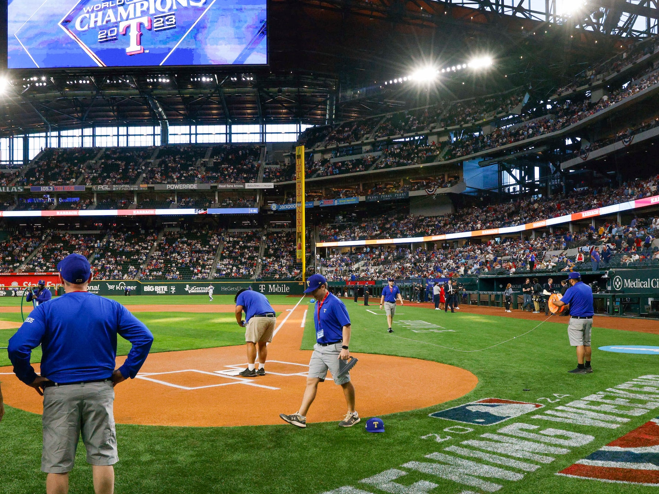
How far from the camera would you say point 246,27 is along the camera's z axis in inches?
1721

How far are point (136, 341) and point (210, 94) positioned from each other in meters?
60.1

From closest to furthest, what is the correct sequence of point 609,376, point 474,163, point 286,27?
1. point 609,376
2. point 286,27
3. point 474,163

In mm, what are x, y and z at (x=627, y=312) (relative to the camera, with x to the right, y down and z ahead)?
(15175, 3429, 27104)

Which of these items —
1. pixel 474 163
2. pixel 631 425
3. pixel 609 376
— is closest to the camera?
pixel 631 425

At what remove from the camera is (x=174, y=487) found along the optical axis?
4685mm

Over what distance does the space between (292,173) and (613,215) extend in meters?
35.8

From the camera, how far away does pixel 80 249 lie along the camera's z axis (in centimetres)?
6029

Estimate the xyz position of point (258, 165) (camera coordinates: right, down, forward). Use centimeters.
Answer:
(-931, -1047, 6805)

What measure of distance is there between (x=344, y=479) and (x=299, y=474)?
1.53 ft

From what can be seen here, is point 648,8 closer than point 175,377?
No

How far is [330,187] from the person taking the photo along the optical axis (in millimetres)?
66497

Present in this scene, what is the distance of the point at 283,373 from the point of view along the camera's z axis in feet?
36.3

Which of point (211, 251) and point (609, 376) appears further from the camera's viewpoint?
point (211, 251)

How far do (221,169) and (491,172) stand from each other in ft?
109

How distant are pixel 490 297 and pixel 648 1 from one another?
27002mm

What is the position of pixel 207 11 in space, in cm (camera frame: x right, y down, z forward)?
(-1020, -1938, 4415)

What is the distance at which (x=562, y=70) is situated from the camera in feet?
169

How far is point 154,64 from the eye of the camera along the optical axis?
144ft

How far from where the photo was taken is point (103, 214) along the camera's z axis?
61999 mm

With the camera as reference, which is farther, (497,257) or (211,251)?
(211,251)

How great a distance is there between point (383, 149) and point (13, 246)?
46.0 meters

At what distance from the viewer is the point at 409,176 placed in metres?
63.3
